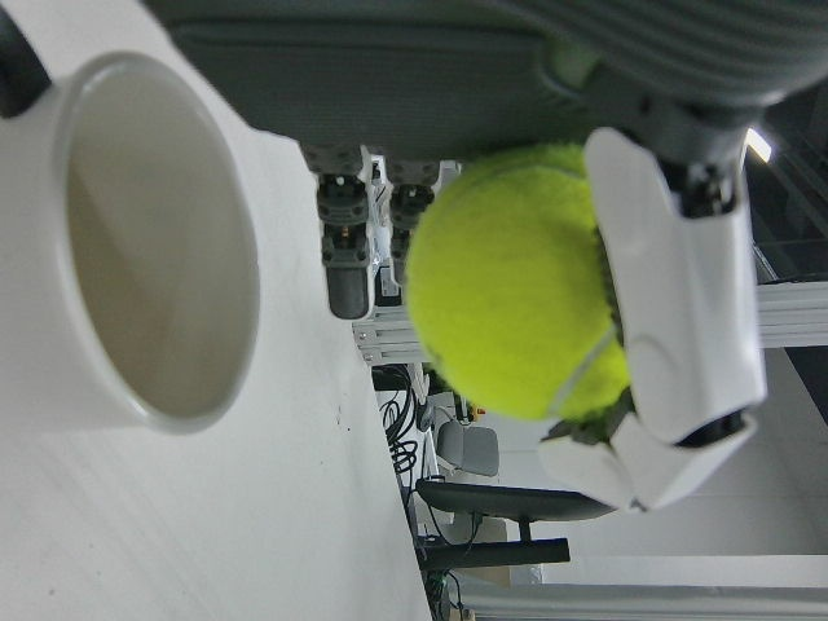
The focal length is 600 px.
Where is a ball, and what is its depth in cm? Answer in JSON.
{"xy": [518, 283], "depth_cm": 10.7}
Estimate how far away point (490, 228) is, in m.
0.106
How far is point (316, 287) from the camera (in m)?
0.538
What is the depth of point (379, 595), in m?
0.703
